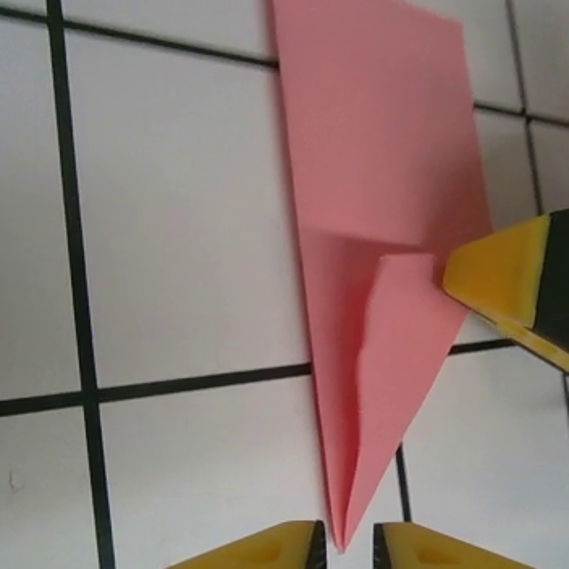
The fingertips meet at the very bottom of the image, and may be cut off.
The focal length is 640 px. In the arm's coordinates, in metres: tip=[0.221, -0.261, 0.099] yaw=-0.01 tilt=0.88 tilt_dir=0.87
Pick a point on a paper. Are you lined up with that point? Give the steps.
Paper: at (374, 83)
Spot straight below the gripper: (131, 498)
Error right in the image ≈ 0.082 m
Error up in the image ≈ 0.144 m
Image right, in the arm's axes = (cos(yaw), sin(yaw)) = (cos(-0.01), sin(-0.01)) = (1.000, -0.010)
Image up, in the arm's axes = (-sin(yaw), cos(yaw)) = (0.010, 1.000)
Move = error right · image right + error up · image up = 0.082 · (1.000, -0.010) + 0.144 · (0.010, 1.000) = (0.083, 0.143) m
New position = tip + move = (0.221, -0.261) + (0.083, 0.143) = (0.304, -0.118) m
Distance to move = √(0.083² + 0.143²) = 0.165 m
Lined up (within 0.02 m)? 0.165 ≥ 0.02, so no
